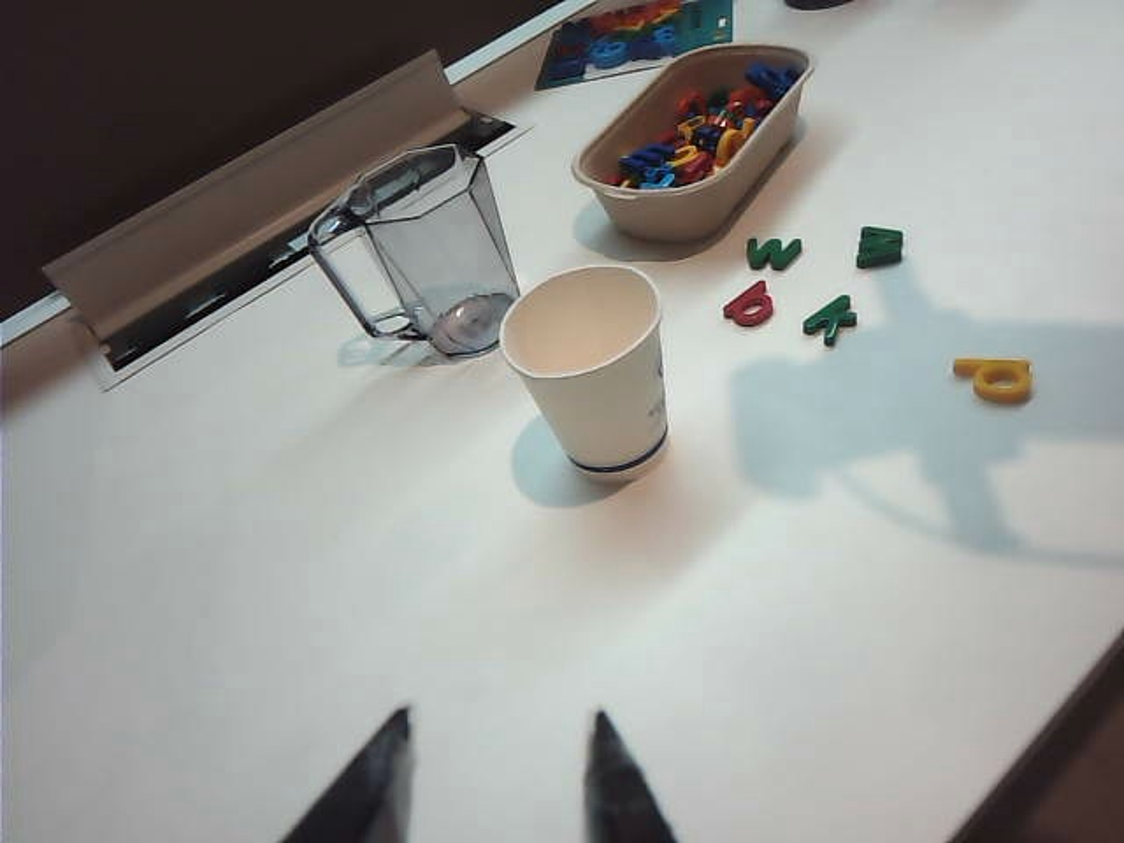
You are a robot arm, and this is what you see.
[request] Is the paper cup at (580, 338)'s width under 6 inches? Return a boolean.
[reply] True
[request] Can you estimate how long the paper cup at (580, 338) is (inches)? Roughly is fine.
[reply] 4
